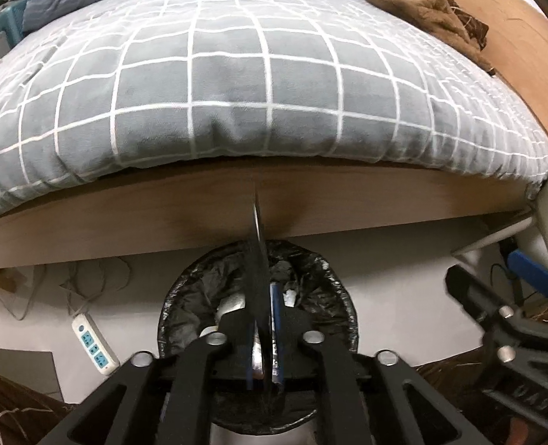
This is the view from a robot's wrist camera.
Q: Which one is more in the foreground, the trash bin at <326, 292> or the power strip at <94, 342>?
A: The trash bin.
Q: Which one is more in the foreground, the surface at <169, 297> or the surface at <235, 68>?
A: The surface at <235, 68>.
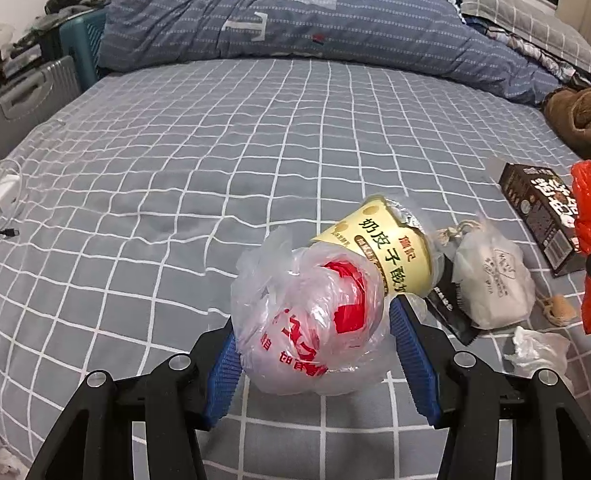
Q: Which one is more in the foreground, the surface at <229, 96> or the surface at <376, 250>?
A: The surface at <376, 250>.
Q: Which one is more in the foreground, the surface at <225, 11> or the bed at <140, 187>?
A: The bed at <140, 187>.
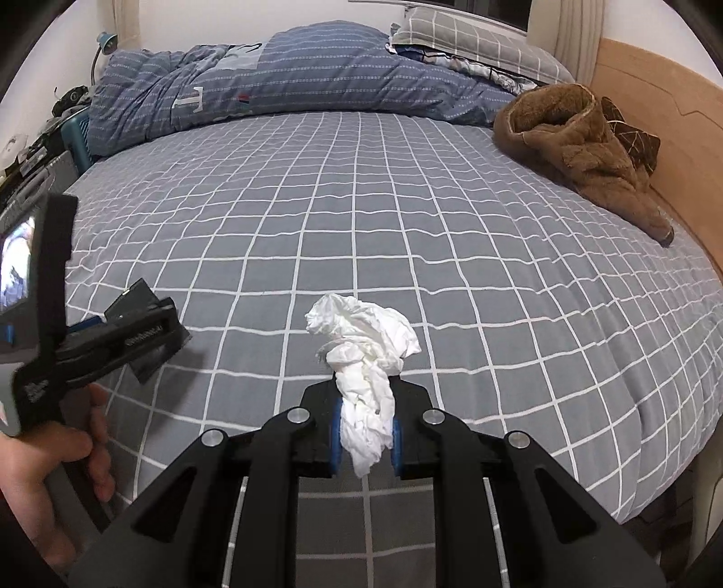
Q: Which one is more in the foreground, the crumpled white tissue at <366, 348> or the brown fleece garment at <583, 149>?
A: The crumpled white tissue.
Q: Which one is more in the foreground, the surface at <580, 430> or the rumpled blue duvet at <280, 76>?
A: The surface at <580, 430>.
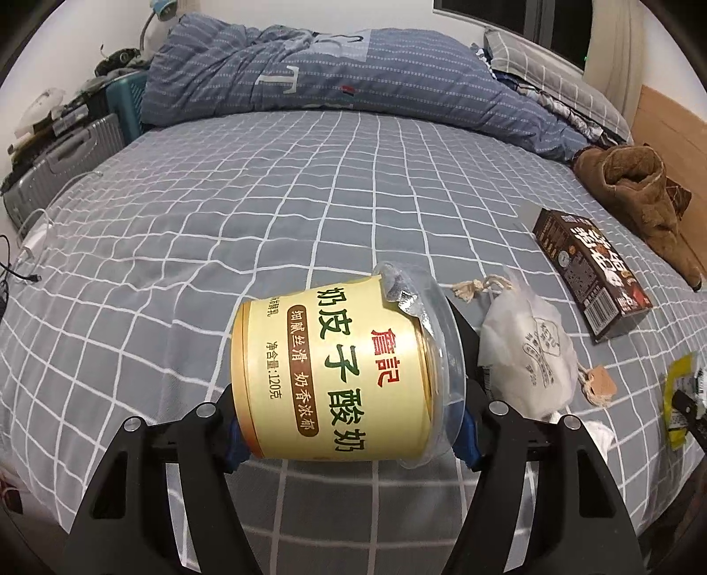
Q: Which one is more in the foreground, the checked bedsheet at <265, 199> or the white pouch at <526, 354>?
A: The white pouch.
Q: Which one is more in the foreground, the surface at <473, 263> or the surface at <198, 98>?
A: The surface at <473, 263>.
